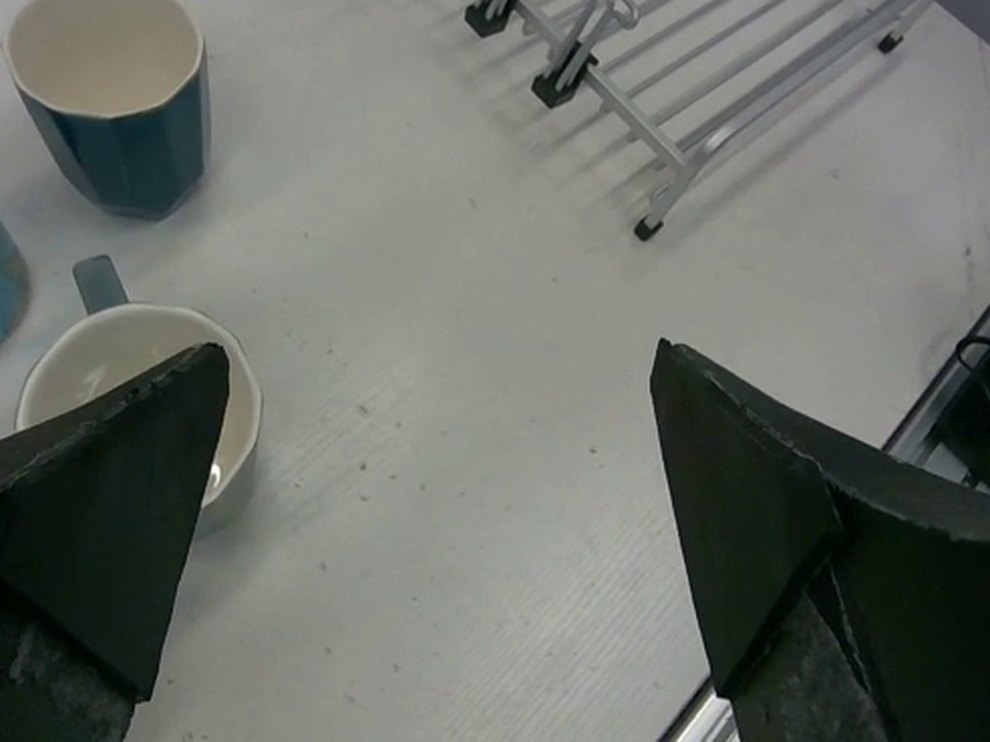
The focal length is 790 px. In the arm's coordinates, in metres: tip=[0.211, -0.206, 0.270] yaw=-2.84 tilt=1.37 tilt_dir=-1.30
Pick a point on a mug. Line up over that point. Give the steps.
Mug: pixel (107, 59)
Spot straight below the gripper: (352, 586)
Gap right in the image ≈ -0.131 m
Gap up in the image ≈ 0.200 m
Image right, in the arm's axes = (cos(yaw), sin(yaw)) = (cos(-2.84), sin(-2.84)) = (-0.955, -0.297)
Image up, in the arm's axes = (-sin(yaw), cos(yaw)) = (0.297, -0.955)
Move = gap right * image right + gap up * image up = -0.131 * (-0.955, -0.297) + 0.200 * (0.297, -0.955) = (0.185, -0.152) m
Goal = tip + move = (0.211, -0.206) + (0.185, -0.152) = (0.396, -0.358) m
Distance to move = sqrt(0.185^2 + (-0.152)^2) = 0.239 m
Lined up before the move (within 0.02 m)? 0.239 >= 0.02, so no
